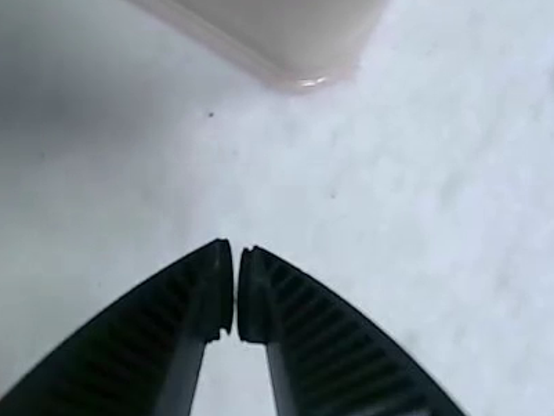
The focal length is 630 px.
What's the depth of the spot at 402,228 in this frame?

Estimated at 18.6 cm.

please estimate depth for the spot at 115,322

The spot at 115,322 sits about 10.9 cm away.

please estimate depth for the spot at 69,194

That's 17.3 cm.

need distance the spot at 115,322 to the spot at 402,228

It's about 10.2 cm.

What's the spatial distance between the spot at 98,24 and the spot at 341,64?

About 7.1 cm, straight-line.

